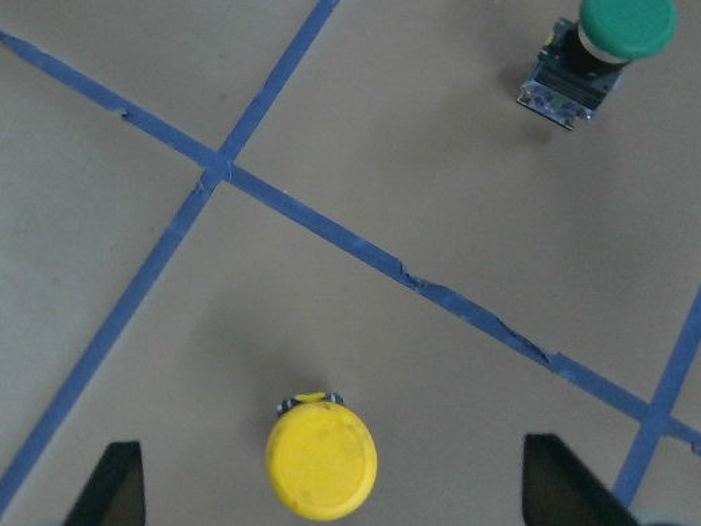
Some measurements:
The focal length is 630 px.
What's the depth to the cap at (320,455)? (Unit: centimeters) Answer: 21.4 centimeters
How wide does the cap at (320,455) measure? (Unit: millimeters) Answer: 37 millimeters
